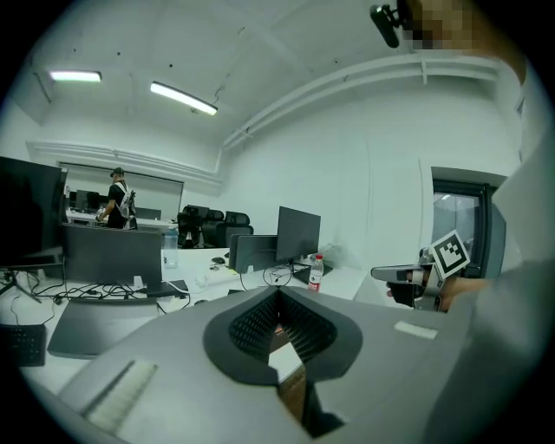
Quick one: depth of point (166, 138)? approx. 2172 mm
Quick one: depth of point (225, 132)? approx. 2855 mm
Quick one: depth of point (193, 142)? approx. 2637 mm
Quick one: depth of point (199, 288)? approx. 536 mm
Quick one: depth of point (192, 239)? approx. 2363 mm
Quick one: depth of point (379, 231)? approx. 1035 mm
